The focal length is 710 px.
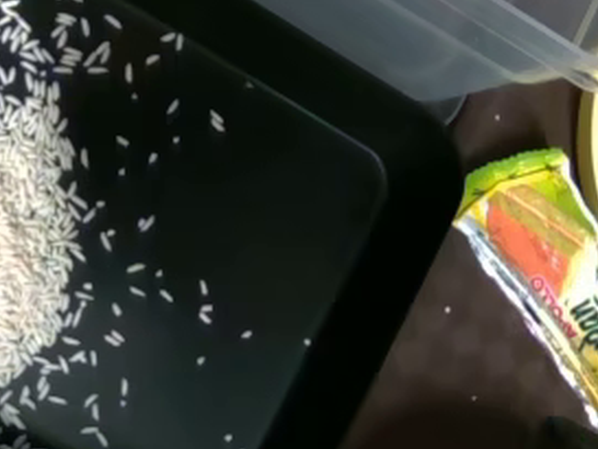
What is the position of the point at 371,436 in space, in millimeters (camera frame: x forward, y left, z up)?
(292, -27, -84)

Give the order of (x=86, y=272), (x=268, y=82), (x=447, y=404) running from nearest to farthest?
(x=86, y=272), (x=268, y=82), (x=447, y=404)

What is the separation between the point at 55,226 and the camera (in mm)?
251

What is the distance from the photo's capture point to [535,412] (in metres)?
0.32

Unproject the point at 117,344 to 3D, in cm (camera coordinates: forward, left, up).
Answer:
(25.8, 6.8, -4.5)

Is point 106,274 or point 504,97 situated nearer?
point 106,274

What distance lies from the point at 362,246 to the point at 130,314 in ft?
0.32

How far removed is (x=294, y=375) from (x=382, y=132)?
0.10 meters

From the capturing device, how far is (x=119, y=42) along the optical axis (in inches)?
10.22

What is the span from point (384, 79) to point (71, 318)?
14.2cm

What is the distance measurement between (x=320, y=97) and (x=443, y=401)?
13.4 centimetres

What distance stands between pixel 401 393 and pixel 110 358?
0.387 feet

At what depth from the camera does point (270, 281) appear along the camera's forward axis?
0.914ft

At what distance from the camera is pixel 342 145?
0.950ft

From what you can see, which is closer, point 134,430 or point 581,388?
point 134,430

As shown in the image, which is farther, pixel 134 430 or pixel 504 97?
pixel 504 97

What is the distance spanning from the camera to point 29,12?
248 mm

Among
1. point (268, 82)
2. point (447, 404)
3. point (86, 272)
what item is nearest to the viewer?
point (86, 272)

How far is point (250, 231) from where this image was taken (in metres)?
0.28

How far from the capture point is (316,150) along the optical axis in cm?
28.6

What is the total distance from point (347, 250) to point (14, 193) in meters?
0.13

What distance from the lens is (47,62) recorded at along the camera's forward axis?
25.0 centimetres

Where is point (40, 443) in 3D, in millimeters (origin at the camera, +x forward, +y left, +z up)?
(249, 94, -79)
